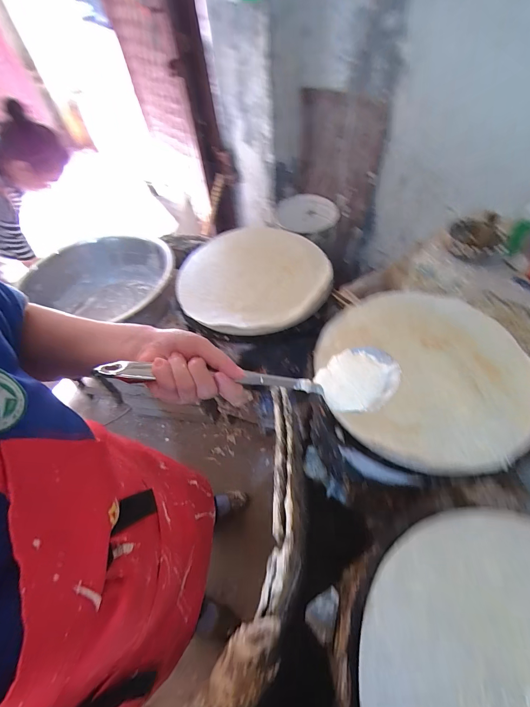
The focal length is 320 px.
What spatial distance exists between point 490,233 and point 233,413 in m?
1.03

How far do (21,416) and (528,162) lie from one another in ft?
5.71

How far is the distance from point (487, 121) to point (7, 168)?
178.7 cm

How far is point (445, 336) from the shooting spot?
62.5 centimetres

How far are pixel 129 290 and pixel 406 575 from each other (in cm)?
120.0

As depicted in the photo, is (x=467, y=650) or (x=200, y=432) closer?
(x=467, y=650)

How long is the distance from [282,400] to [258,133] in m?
1.49

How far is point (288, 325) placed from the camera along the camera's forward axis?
0.70 m

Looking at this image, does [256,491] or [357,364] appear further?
[256,491]

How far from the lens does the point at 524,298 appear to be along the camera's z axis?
0.73m

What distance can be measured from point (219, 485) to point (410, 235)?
1.53 meters

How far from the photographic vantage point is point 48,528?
0.22 metres

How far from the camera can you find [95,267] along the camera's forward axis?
1203 millimetres

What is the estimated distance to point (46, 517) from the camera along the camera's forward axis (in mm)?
219

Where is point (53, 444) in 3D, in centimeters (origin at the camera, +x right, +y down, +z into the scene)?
(-16.4, 7.0, 24.5)

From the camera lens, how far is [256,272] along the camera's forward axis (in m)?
0.79

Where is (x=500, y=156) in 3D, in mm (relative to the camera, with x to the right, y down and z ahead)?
(928, -775, 1247)

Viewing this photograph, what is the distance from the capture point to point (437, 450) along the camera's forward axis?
1.633 feet

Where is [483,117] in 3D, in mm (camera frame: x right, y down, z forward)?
(819, -882, 1184)

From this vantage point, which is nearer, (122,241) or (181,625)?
(181,625)

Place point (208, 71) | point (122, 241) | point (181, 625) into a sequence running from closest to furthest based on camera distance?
point (181, 625) → point (122, 241) → point (208, 71)

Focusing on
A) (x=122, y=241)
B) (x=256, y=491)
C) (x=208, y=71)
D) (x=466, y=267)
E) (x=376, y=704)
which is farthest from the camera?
(x=208, y=71)

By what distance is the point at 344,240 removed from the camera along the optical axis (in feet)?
5.78
